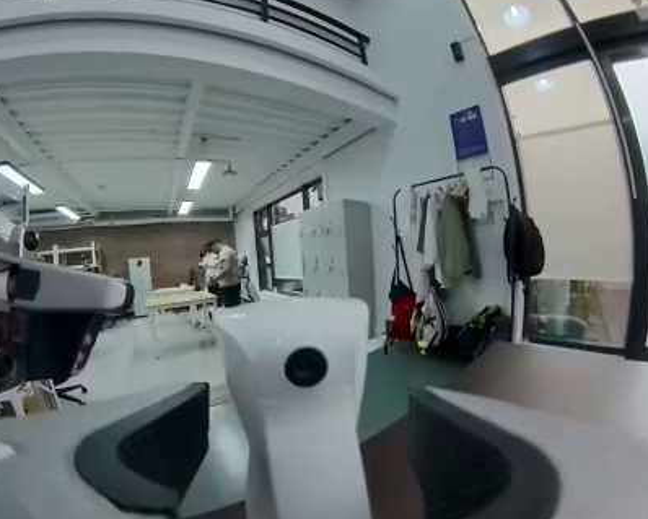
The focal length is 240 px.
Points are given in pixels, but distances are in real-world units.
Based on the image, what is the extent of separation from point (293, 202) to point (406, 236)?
289.0cm

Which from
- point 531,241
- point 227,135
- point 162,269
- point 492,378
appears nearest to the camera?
point 492,378

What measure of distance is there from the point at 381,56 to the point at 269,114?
4.803 ft

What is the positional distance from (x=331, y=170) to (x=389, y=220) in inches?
48.46

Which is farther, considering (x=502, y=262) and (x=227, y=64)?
(x=502, y=262)

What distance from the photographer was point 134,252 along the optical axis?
475.7cm

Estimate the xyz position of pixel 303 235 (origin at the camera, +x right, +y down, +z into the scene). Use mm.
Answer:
(-259, -314, 3142)

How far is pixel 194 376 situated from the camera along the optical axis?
93.15 inches

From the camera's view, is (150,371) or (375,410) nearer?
(375,410)

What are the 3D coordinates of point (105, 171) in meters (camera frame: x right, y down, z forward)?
(-3.278, -1.375, 2.834)

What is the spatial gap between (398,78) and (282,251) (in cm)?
373.6

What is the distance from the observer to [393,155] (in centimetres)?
246.4

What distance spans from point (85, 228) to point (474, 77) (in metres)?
7.083

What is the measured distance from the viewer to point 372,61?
2.477 meters

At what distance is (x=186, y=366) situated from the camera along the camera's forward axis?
2.593 meters

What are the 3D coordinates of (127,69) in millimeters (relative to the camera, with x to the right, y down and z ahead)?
(-1237, -1256, 1089)

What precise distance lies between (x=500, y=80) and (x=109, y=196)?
606.3cm

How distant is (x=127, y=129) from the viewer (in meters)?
2.073

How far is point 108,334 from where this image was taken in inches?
142.10

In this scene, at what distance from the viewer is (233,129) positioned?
2.629m

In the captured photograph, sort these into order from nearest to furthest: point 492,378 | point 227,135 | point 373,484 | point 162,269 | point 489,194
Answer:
1. point 373,484
2. point 492,378
3. point 489,194
4. point 227,135
5. point 162,269

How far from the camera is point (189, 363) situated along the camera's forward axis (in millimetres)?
2688

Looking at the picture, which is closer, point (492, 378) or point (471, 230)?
point (492, 378)
